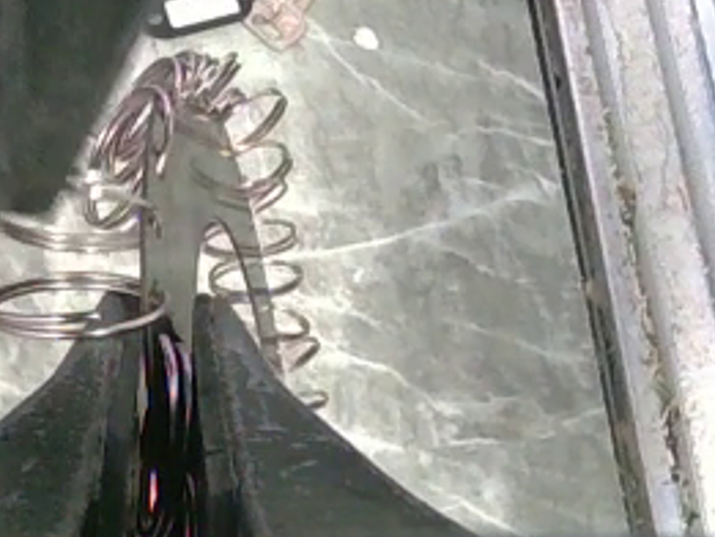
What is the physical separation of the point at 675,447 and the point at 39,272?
10.05 inches

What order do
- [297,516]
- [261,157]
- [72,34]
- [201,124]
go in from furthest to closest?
[261,157]
[201,124]
[72,34]
[297,516]

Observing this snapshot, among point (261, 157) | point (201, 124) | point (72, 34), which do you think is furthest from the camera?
point (261, 157)

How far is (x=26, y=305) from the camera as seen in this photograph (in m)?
0.406

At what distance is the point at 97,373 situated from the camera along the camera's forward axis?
110 mm

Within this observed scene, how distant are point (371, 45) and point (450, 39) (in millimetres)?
34

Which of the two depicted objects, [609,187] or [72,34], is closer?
[72,34]

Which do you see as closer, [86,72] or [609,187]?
[86,72]

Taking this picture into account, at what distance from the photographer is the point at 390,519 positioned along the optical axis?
80mm

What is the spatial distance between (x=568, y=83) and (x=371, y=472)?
0.400 metres

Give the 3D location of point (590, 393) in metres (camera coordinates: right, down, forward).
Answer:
(0.088, 0.047, 0.438)

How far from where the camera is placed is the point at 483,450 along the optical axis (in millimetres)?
425

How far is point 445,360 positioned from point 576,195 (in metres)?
0.093

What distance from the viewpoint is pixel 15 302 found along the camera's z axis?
0.405 metres

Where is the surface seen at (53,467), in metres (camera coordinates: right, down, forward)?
(-0.025, 0.016, 0.086)

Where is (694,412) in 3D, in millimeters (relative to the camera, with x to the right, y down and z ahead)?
(127, 54, 443)

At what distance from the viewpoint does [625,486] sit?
1.427 ft

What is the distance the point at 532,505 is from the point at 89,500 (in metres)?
0.359

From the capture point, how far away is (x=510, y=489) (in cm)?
42.4

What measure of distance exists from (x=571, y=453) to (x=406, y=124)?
0.144 meters

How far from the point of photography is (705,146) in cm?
47.2

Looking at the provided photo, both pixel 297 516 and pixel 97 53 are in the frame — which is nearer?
pixel 297 516

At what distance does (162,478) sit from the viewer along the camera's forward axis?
4.54 inches
